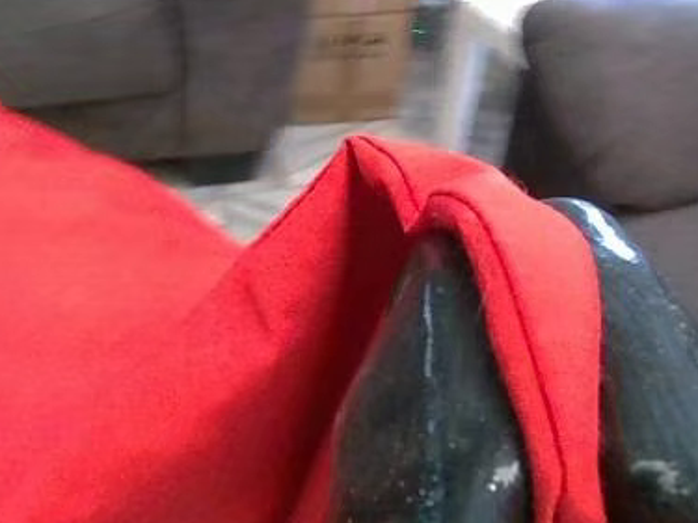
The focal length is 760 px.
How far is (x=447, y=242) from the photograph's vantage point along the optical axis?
6.9cm

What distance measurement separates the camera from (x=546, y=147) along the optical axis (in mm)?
811

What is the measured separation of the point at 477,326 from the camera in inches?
2.35

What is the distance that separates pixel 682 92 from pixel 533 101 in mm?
154

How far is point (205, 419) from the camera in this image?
0.095m

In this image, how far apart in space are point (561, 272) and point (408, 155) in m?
0.032

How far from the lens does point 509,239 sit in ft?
0.211

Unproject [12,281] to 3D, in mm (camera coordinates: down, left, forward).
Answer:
(4, 70, 161)

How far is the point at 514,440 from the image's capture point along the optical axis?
0.055 metres

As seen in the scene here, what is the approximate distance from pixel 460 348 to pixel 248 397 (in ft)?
0.144

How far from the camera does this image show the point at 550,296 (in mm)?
61

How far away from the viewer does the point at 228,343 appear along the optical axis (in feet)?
0.315

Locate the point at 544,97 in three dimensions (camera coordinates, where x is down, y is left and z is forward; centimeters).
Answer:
(-17.6, -21.0, 79.2)

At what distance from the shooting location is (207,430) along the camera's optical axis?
9.5cm

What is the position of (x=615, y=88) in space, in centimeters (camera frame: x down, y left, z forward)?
(-17.5, -26.9, 74.0)
